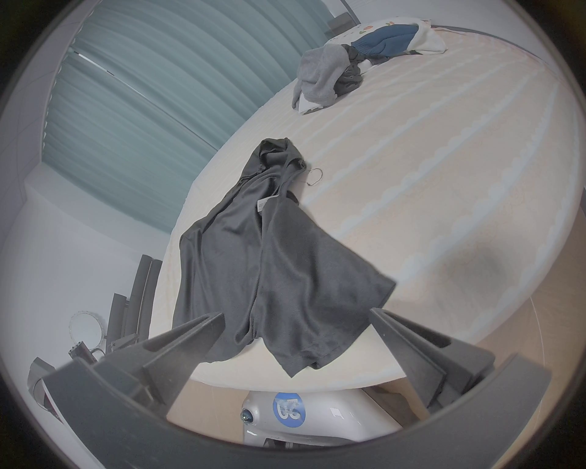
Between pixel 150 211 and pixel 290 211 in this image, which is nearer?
pixel 290 211

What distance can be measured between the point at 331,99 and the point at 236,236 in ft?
1.27

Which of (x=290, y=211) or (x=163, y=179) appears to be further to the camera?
(x=163, y=179)

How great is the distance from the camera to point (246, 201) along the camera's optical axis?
1.147ft

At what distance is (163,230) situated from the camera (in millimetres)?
2054

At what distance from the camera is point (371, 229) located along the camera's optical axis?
6.11 inches

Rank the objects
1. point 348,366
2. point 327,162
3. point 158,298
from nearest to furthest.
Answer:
point 348,366
point 327,162
point 158,298

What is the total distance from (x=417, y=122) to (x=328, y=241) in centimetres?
21.9

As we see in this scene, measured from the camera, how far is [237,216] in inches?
13.55

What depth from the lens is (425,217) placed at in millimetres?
122

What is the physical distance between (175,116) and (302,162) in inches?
65.40

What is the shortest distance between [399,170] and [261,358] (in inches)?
11.16

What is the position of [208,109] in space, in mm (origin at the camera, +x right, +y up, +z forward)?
(-759, 1134, 1084)

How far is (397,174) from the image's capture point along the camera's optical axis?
6.18 inches

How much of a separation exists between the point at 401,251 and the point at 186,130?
1.83 meters

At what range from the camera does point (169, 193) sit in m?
1.64

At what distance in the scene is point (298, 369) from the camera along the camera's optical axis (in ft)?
0.41

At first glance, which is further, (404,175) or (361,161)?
(361,161)

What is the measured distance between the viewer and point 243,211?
336 mm

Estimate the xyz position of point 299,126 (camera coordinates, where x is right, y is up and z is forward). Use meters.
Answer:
(0.018, 0.282, 0.362)

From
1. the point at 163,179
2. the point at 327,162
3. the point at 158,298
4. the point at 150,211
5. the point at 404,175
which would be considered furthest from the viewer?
the point at 150,211

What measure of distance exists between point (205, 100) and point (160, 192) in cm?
122.9

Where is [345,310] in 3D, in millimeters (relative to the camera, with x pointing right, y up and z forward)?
(48, -68, 131)
